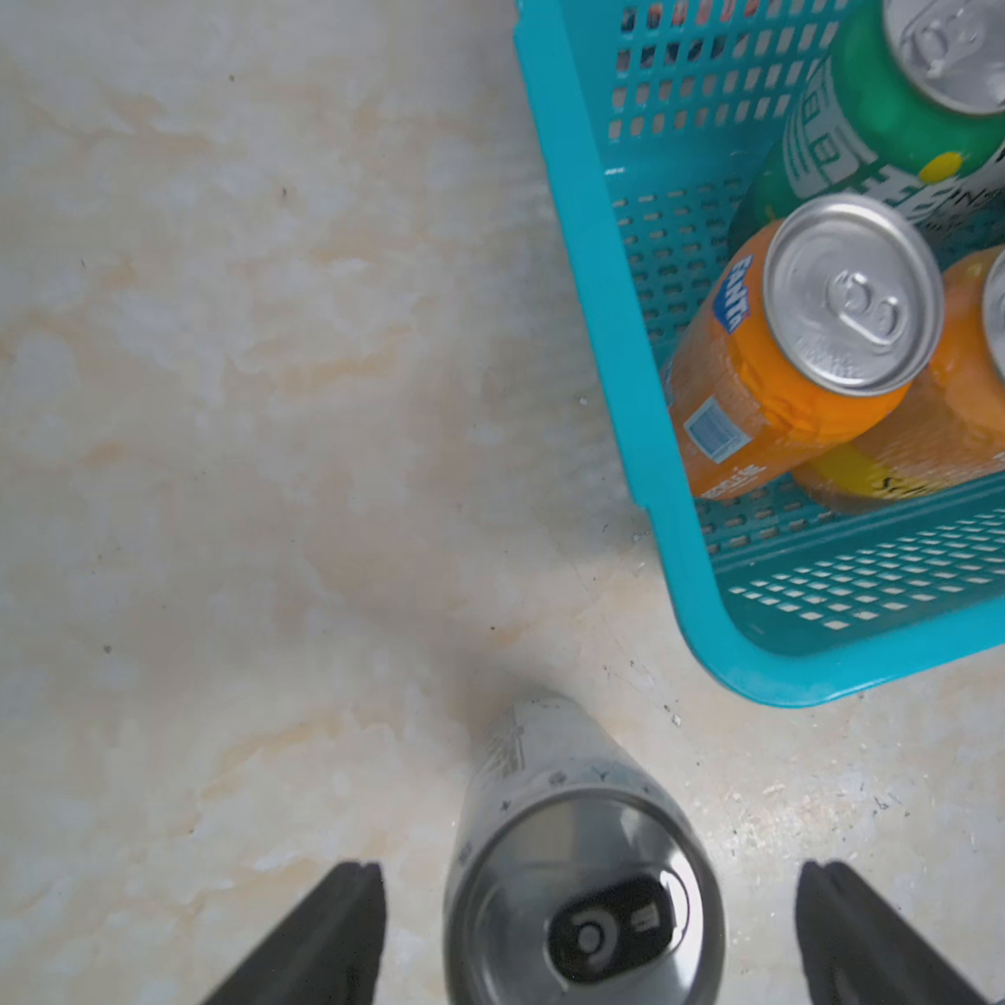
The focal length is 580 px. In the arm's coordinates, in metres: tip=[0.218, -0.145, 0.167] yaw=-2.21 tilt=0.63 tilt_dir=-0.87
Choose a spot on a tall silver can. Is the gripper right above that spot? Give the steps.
Tall silver can: at (582, 924)
Where the gripper would land: (558, 838)
Gap right in the image: about 0.004 m
Gap up in the image: about -0.014 m
Image right, in the arm's axes = (cos(yaw), sin(yaw)) = (cos(-2.21), sin(-2.21)) = (-0.597, -0.803)
Image up, in the arm's axes = (-sin(yaw), cos(yaw)) = (0.803, -0.597)
Move = gap right * image right + gap up * image up = 0.004 * (-0.597, -0.803) + (-0.014) * (0.803, -0.597) = (-0.014, 0.005) m
Goal = tip + move = (0.218, -0.145) + (-0.014, 0.005) = (0.204, -0.140) m
Length of the move = sqrt((-0.014)^2 + 0.005^2) = 0.015 m
Lined up (within 0.02 m)? 0.015 < 0.02, so yes
